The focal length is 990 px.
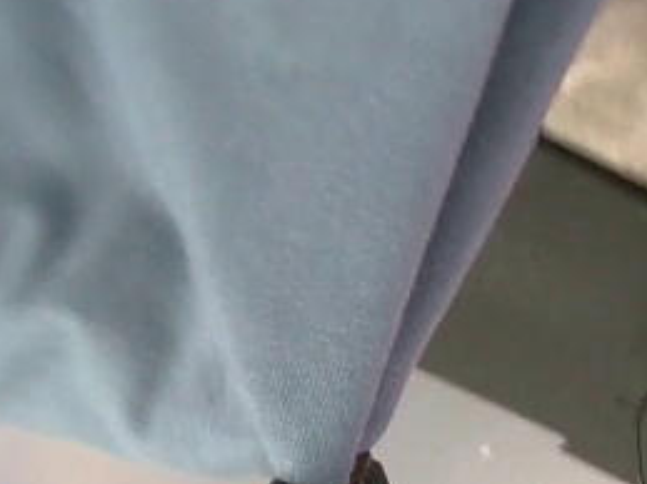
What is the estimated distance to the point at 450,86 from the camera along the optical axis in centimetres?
17.4

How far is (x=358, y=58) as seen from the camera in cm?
18.2

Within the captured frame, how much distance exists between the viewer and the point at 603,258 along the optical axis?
30.7cm

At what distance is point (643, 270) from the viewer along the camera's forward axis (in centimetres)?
30.4

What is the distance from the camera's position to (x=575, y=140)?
0.931 feet

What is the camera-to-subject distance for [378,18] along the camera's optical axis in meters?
0.180

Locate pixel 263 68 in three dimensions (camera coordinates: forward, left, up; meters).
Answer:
(0.190, 0.011, 0.032)

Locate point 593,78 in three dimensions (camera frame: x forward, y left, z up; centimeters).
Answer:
(26.9, -7.3, 4.4)

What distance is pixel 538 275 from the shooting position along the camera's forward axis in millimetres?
320

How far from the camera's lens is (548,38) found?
0.588 feet

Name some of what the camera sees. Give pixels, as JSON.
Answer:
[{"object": "cloth", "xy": [53, 86]}]
